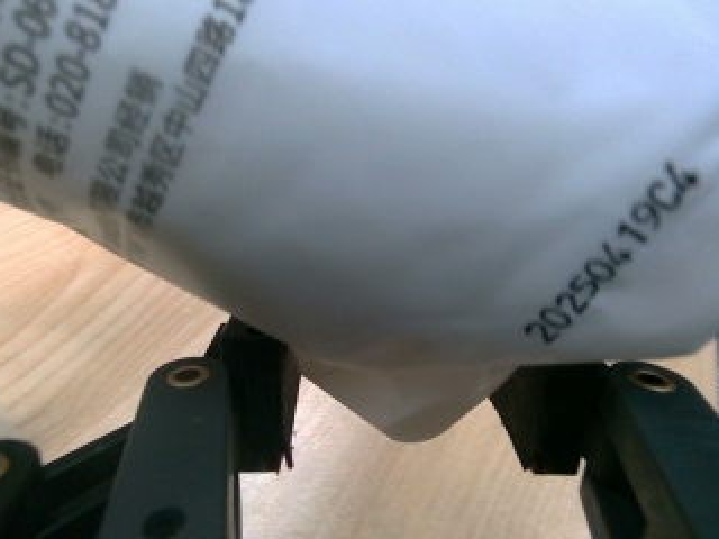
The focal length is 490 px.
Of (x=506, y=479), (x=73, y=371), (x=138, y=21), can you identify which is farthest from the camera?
(x=73, y=371)

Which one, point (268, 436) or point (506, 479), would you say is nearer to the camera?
point (268, 436)

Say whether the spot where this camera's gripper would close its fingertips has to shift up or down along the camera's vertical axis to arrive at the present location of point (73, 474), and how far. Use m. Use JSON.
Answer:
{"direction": "down", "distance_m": 0.019}

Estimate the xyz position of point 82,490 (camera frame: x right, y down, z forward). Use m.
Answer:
(-0.036, 0.028, 0.061)

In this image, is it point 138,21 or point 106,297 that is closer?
point 138,21

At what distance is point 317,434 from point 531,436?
94mm

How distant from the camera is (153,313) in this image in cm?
20.0

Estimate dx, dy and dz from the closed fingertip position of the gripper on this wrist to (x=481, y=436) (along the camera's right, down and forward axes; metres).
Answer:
(0.036, 0.049, 0.051)

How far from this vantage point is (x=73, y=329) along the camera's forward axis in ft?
0.623

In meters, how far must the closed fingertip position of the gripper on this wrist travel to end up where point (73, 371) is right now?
0.129

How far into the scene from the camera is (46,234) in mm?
238

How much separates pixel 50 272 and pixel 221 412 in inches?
7.82

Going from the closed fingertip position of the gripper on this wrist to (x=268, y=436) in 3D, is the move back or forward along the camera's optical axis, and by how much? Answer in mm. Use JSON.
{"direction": "back", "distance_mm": 35}

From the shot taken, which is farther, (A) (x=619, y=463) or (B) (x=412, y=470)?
(B) (x=412, y=470)

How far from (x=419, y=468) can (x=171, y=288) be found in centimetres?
12.9

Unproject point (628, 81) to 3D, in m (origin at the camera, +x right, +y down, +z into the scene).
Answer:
(0.024, -0.017, 0.045)

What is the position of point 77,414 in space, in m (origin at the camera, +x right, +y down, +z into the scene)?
(-0.095, 0.049, 0.160)

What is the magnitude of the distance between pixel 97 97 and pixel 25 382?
16.6 centimetres

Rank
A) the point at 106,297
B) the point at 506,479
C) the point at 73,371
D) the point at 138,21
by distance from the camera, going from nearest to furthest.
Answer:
the point at 138,21 → the point at 506,479 → the point at 73,371 → the point at 106,297

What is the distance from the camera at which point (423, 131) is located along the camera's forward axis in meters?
0.044

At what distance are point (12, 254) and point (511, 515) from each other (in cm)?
23.7

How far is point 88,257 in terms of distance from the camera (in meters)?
0.226

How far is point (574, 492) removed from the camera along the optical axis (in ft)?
0.497

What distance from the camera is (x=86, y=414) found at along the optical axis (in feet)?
0.526

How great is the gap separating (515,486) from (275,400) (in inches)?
4.23

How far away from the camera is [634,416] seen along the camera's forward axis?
6.2 centimetres

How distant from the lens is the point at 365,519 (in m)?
0.140
